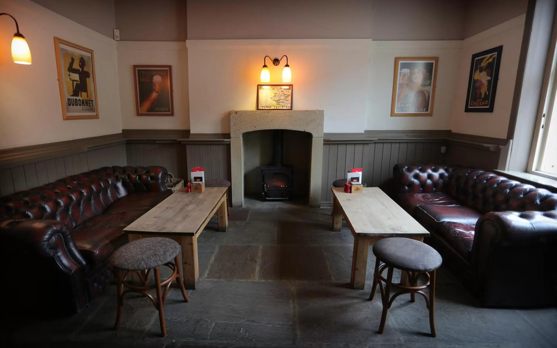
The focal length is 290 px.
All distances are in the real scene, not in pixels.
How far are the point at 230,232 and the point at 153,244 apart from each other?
1.66 meters

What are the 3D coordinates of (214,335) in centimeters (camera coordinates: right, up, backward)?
(-45, -114, -203)

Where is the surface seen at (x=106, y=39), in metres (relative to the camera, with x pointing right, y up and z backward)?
(-2.56, 2.00, -4.28)

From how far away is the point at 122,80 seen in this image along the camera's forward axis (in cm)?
463

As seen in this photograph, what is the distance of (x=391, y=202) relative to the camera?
310 centimetres

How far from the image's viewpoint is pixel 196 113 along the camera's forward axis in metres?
4.57

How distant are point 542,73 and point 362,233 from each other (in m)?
2.99

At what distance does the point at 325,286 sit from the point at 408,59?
3.82m

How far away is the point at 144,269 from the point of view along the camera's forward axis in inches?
75.0

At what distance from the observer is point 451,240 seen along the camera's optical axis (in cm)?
275

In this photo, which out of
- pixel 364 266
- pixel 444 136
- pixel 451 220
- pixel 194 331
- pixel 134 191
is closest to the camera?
pixel 194 331

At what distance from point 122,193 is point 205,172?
1.31 m

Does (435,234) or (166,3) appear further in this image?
(166,3)

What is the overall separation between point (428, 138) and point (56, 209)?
16.8ft

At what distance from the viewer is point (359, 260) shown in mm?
2466

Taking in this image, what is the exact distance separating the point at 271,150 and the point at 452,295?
140 inches

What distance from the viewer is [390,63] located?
460cm

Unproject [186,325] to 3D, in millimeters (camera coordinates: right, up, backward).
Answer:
(-681, -1121, -2121)

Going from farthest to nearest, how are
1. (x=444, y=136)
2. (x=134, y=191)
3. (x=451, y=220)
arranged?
1. (x=444, y=136)
2. (x=134, y=191)
3. (x=451, y=220)

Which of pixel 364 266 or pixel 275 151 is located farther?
pixel 275 151

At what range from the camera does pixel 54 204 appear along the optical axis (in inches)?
107

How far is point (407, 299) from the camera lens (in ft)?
8.03
